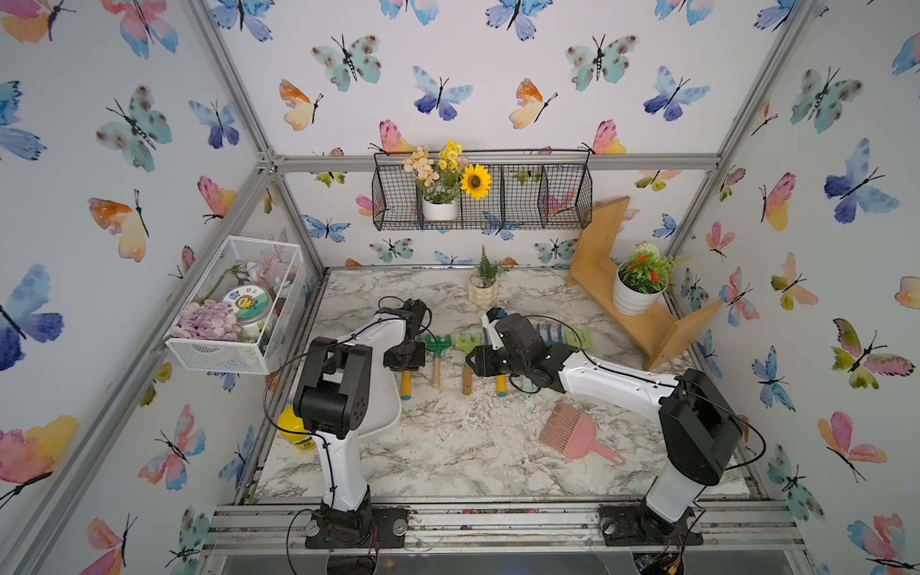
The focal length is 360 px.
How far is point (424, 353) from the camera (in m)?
0.91
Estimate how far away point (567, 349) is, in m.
0.65
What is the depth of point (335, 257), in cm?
123.4
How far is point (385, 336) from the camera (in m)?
0.66
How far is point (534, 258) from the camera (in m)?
1.25
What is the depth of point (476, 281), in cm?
114.3
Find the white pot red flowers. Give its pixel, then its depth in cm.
(642, 278), 89.8 cm
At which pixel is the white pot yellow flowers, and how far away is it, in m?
(442, 179), 0.882 m
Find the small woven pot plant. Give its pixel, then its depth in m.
(482, 282), 1.122 m
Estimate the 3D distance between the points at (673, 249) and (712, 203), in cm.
19.0
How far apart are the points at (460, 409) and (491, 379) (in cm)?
11.8
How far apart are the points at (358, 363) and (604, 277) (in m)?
0.83
